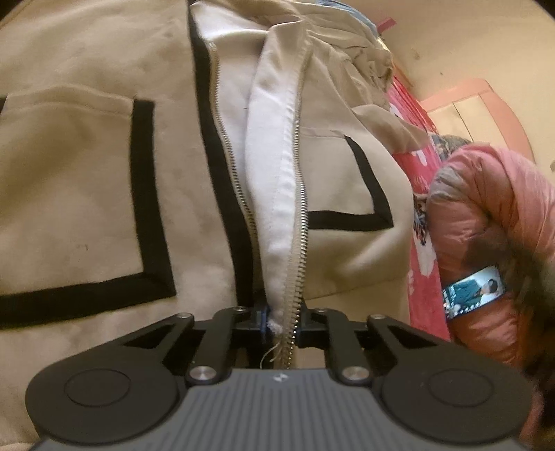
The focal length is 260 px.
please estimate depth for the red patterned bedspread seen at (421, 222)
(Unit: meters)
Answer:
0.461 meters
Which is further into the scene, the beige zip jacket seen at (86, 173) or the pink padded jacket seen at (486, 226)?
Answer:
The pink padded jacket
Tell me which of the point at (120, 215) and the phone seen at (473, 289) is more distant from the lens.
Answer:
The phone seen at (473, 289)
Which lies at a shorter distance from the camera: the point at (171, 445) or the point at (499, 256)?
Answer:
The point at (171, 445)
If you stretched a string from the beige zip jacket seen at (86, 173) straight to the red patterned bedspread seen at (421, 222), how long would it be, in meters?
Answer:
0.523 meters
Tell me the distance between the camera and the point at (489, 338). (Unit: meters)
Answer:
0.373 meters
How far is the point at (482, 244) from me, looking through this camera, in meters?
Answer:
0.397 meters
Guess how far the point at (177, 246) is from the lens. (Unit: meters)
Answer:
0.128 meters
